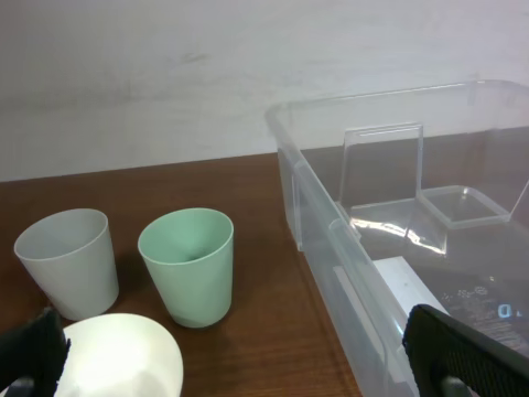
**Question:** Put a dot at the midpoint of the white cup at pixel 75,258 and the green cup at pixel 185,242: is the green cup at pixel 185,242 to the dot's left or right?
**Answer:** right

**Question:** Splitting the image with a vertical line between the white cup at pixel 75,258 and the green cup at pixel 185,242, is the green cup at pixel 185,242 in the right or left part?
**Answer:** right

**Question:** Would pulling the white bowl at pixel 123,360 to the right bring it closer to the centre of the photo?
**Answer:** yes

